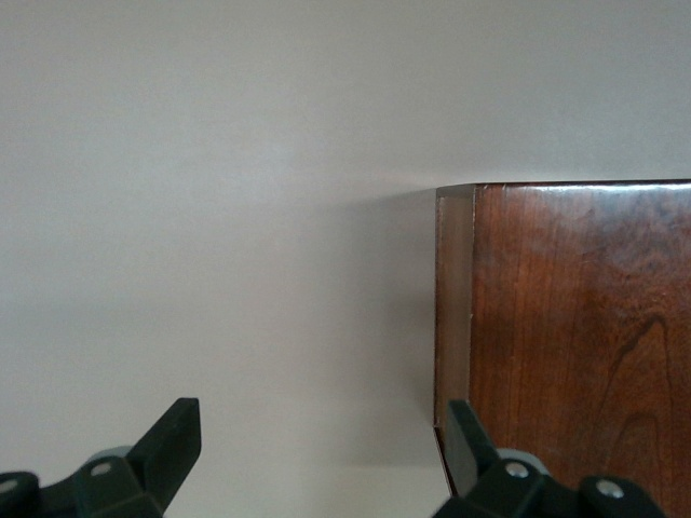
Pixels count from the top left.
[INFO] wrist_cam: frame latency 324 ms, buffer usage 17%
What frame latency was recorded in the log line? The recorded frame latency was 324 ms.
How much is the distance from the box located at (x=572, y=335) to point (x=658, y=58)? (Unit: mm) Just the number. 400
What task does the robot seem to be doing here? Possibly approaching a wooden object
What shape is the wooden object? The part in view is boxy, with flat faces and straight edges.
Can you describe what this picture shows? Two black gripper fingers reach in from the bottom of the view, with a glossy reddish-brown wooden object on the right against a plain pale background.
